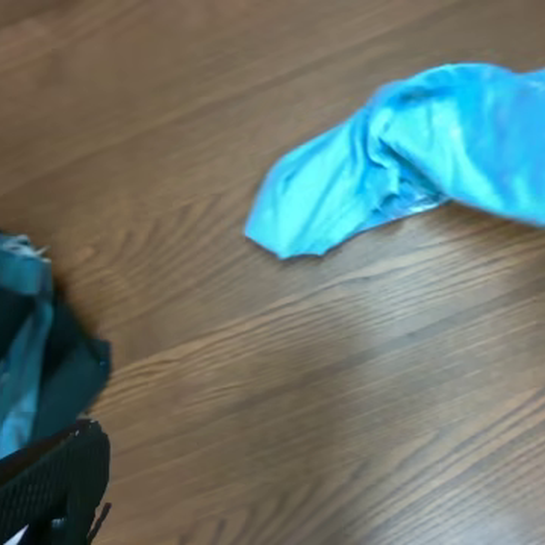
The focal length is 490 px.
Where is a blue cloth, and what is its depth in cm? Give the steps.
Pixel: (479, 135)
Edge pixels: (481, 65), (497, 214)
Span in the image = √((497 - 481)² + (214 - 65)²) = 150 px
Real span ≈ 12.5 cm
Depth = focal length · real span / span in the image = 490 · 12.5 / 150 = 40.8 cm
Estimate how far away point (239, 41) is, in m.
0.495
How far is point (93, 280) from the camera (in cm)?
47.2
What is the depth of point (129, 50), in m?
0.498
